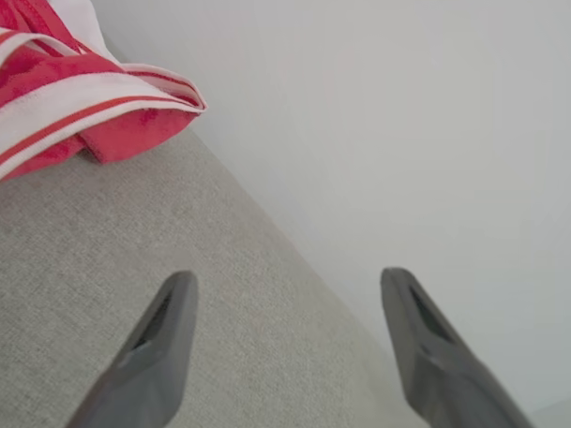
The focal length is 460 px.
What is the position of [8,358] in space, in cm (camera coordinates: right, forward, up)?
(-10.9, 18.3, -5.7)

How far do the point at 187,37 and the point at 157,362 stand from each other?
49.9 cm

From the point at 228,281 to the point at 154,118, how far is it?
120 mm

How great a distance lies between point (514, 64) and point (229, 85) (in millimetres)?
311

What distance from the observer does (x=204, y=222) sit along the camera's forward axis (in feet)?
1.123

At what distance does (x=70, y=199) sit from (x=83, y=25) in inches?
4.92

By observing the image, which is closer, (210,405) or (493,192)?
(210,405)

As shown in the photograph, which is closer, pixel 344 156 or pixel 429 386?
pixel 429 386

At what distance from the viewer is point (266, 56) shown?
517 millimetres

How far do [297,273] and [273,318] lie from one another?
0.081m

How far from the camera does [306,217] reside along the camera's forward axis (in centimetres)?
61.1

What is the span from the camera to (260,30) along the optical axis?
50.4cm

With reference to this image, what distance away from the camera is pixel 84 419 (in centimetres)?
6.8

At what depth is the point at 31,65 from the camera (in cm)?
20.3

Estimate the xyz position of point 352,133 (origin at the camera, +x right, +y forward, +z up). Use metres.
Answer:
(0.078, 0.546, 0.095)

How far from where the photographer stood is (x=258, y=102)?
544mm

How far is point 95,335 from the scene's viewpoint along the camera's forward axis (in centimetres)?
21.7

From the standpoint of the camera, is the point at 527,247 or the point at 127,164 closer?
the point at 127,164

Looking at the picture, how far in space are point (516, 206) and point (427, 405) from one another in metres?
0.536

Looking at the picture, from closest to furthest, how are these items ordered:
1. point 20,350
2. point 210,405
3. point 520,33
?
point 20,350 → point 210,405 → point 520,33

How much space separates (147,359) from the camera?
81mm

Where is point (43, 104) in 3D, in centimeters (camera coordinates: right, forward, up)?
(-10.4, 19.9, 4.7)

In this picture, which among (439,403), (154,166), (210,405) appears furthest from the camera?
(154,166)
